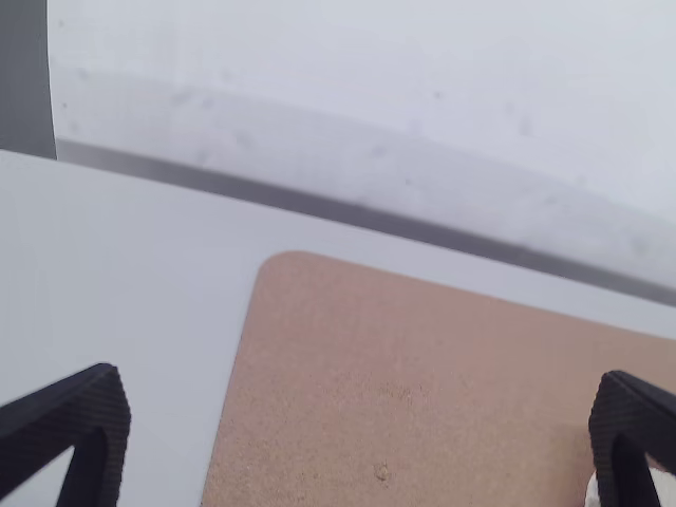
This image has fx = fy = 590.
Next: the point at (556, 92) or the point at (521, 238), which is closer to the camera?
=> the point at (556, 92)
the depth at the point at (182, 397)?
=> 38.8 cm
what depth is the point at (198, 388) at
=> 39.6 cm
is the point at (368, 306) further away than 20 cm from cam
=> yes
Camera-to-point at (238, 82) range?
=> 55.9 cm
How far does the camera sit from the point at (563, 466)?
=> 41.9 cm
